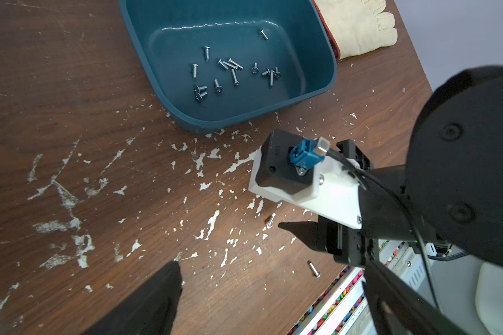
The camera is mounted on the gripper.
lateral gap from the jaws to the screw @ <312, 267>: 62 mm right
the screw @ <312, 267> depth along approach from the jaw tips: 124 mm
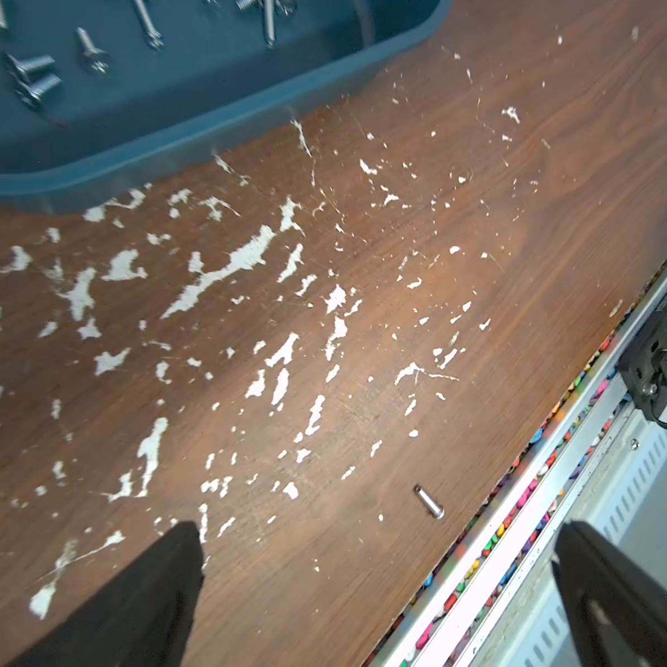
lateral gap from the jaws to the small grey screw @ <31, 91>: 143 mm left
the small grey screw @ <31, 91> depth along approach from the jaw tips: 118 mm
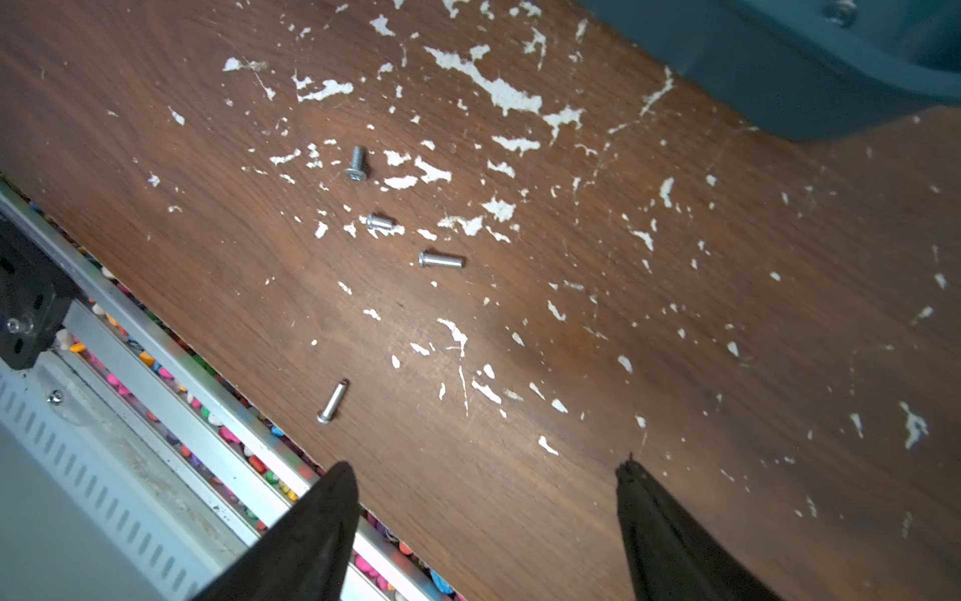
lateral gap from the jaws to the small grey screw @ <355, 172>: 69 mm left
the small grey screw @ <355, 172> depth along approach from the jaw tips: 123 mm
